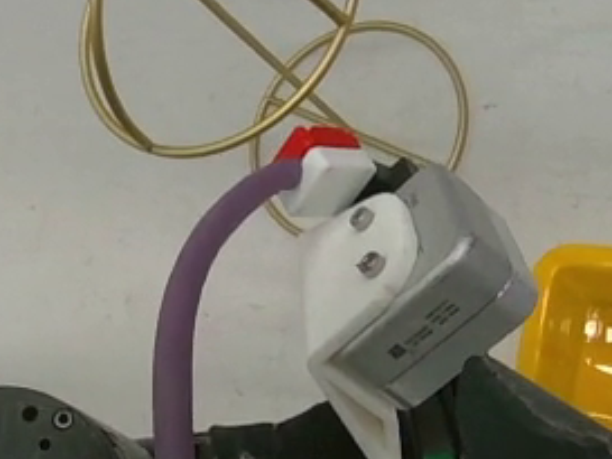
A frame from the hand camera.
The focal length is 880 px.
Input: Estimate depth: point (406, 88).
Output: 21.4 inches
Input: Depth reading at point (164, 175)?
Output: 24.2 inches
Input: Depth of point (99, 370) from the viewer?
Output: 23.6 inches
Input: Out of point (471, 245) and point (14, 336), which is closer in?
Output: point (471, 245)
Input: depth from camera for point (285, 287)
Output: 21.6 inches
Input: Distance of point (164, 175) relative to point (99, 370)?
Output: 5.6 inches
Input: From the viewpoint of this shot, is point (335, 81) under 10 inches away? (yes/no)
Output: no
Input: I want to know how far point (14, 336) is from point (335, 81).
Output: 12.0 inches
